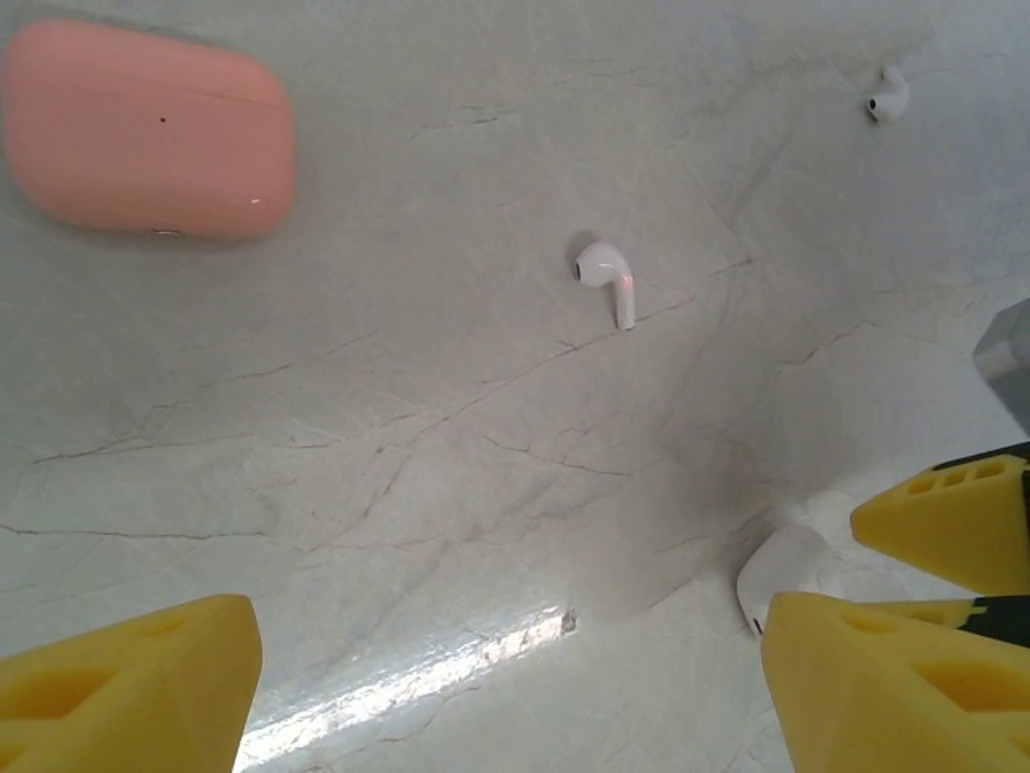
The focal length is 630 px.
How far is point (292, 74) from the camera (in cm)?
17.5
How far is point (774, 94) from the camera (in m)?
0.271
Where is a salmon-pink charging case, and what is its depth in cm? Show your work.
Pixel: (137, 132)
Edges: (139, 229), (155, 35)
Span in pixels = √((155 − 139)² + (229 − 35)²) = 195 px
True span ≈ 4.4 cm
Depth = focal length × true span ÷ span in pixels = 630 × 4.4 ÷ 195 = 14.2 cm
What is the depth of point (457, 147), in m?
0.198
